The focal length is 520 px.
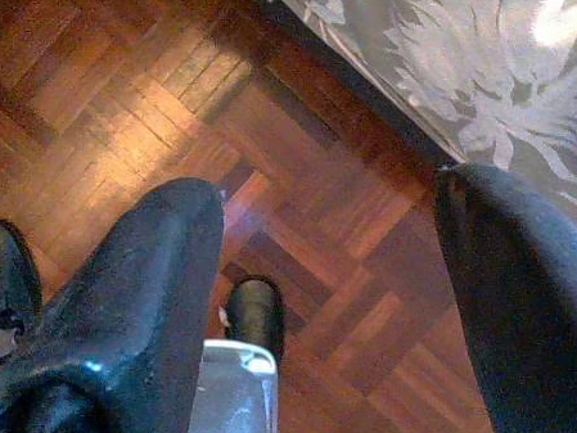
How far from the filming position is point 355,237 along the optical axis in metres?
0.656

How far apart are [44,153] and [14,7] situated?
0.175 m

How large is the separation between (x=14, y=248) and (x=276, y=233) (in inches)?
12.47

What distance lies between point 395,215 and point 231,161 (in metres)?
0.218

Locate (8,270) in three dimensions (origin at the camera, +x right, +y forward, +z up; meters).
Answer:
(-0.332, 0.622, -0.065)

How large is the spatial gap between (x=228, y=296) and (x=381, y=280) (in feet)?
0.651

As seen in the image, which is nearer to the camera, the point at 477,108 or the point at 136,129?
the point at 477,108

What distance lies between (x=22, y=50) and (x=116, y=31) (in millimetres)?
114

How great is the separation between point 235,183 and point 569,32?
462mm

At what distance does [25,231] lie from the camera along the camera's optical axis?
0.651m

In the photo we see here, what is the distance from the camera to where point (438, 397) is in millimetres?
674

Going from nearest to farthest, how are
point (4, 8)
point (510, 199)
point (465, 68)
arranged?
point (510, 199), point (465, 68), point (4, 8)

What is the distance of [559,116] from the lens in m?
0.285

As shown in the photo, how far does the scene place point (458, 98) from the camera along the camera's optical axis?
35.1 cm

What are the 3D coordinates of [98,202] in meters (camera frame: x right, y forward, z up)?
(-0.236, 0.647, 0.017)

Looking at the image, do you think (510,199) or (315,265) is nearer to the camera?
(510,199)

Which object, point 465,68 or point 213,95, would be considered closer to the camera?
point 465,68

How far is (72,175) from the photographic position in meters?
0.645

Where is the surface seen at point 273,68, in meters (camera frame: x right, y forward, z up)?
(-0.020, 0.636, 0.182)

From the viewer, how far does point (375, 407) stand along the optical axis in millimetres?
674

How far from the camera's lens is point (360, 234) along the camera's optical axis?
25.81 inches

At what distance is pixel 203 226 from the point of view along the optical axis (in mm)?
83

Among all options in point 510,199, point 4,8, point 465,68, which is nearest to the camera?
point 510,199
